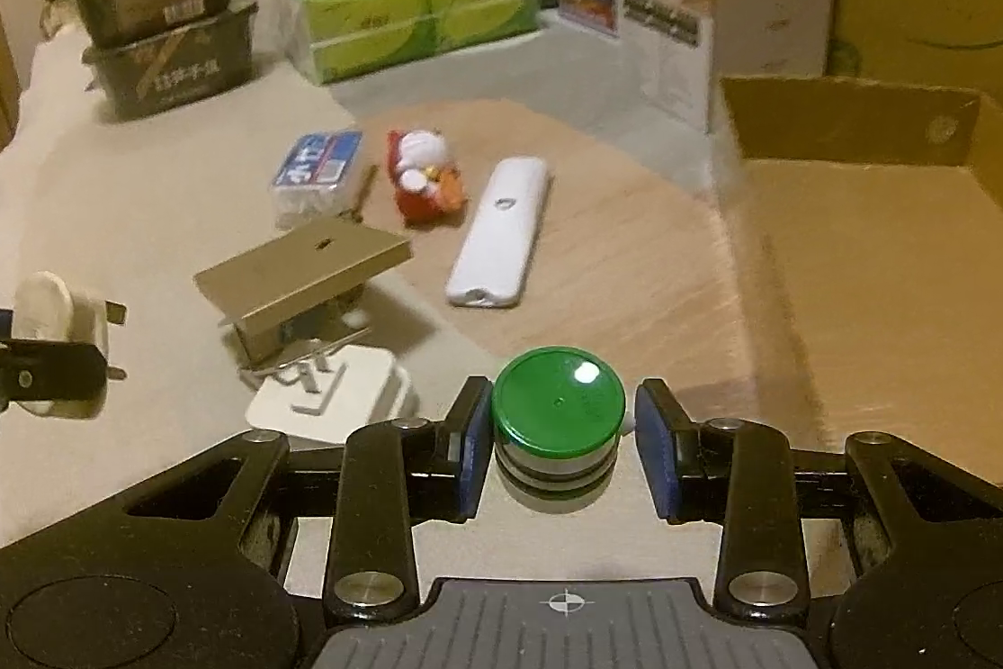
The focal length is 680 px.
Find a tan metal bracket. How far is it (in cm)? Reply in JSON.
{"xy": [300, 272], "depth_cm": 28.9}
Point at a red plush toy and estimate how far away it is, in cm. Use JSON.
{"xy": [423, 176], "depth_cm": 40.2}
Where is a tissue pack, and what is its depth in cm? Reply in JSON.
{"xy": [366, 23], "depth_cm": 62.0}
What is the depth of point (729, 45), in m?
0.476
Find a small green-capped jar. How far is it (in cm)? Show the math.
Position in the image: (557, 406)
Edge pixels: (559, 347), (559, 498)
Size in pixels = 498 − 347 = 151 px
Real size ≈ 2.9 cm
Depth = focal length × real size ÷ size in pixels = 680 × 2.9 ÷ 151 = 13.1 cm
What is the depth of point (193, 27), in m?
0.588
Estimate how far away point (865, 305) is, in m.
0.333
